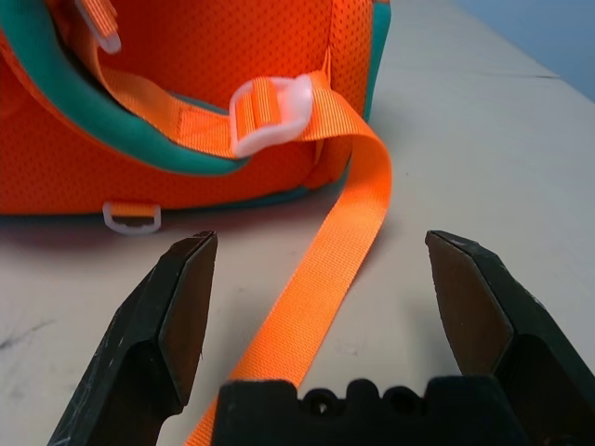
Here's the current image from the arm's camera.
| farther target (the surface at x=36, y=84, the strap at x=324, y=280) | the strap at x=324, y=280 |
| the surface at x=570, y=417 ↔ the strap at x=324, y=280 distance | 115 millimetres |
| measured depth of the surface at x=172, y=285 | 89 millimetres |
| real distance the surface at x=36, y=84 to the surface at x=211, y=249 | 74 millimetres |
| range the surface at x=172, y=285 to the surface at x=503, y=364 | 77 millimetres |
